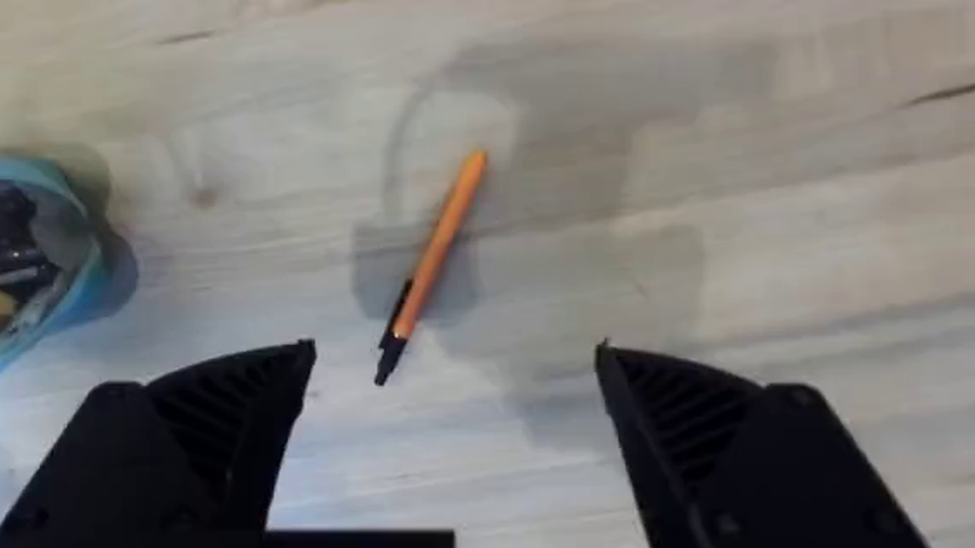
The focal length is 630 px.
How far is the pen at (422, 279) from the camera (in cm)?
35.8
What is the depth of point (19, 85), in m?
0.342
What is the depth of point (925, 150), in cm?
33.4
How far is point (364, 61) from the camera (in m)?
0.334
